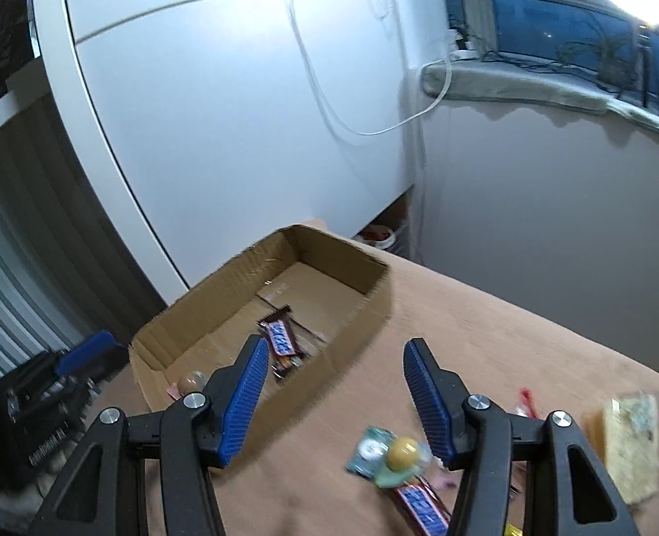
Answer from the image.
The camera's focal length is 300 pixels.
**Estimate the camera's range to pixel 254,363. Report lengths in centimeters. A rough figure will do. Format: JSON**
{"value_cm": 10}

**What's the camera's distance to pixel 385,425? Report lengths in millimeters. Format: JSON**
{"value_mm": 233}

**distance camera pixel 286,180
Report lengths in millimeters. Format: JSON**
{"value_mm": 469}

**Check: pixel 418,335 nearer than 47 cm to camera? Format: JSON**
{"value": true}

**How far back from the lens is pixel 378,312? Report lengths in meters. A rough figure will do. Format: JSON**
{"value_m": 0.29}

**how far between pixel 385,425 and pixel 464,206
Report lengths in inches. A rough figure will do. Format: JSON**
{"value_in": 25}

